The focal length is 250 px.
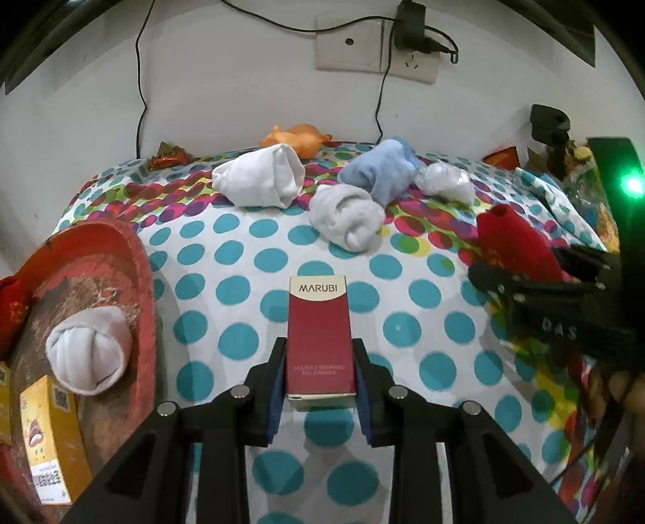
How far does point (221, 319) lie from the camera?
5.67 inches

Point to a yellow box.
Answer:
[48, 439]

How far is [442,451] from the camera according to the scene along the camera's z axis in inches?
3.70

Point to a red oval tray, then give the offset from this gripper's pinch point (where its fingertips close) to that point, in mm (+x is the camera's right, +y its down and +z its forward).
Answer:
[136, 258], offset (-113, -47, -6)

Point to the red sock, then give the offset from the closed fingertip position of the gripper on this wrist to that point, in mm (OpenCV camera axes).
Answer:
[512, 246], offset (140, -58, 7)

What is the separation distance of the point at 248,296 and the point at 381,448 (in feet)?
0.39

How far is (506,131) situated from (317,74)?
33.4cm

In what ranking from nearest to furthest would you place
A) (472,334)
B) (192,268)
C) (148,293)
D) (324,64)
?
1. (148,293)
2. (472,334)
3. (192,268)
4. (324,64)

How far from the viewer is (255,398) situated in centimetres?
7.2

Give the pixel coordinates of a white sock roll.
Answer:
(262, 181)

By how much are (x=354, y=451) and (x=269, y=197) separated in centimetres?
18.8

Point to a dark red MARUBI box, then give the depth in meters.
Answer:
(318, 322), 0.109 meters

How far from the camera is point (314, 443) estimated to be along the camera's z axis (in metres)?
0.10

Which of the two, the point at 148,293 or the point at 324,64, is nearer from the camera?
the point at 148,293

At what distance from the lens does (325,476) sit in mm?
89

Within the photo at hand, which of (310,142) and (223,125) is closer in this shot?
(310,142)

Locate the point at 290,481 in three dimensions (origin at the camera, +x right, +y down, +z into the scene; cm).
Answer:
(-1.3, 9.5, 8.7)

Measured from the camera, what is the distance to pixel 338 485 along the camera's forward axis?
86 millimetres

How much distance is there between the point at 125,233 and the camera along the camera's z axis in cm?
14.0

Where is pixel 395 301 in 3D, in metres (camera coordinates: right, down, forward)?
(0.050, 0.015, 0.155)

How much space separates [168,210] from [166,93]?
0.20 meters

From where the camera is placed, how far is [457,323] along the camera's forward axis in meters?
0.14

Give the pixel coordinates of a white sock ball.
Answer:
[88, 355]
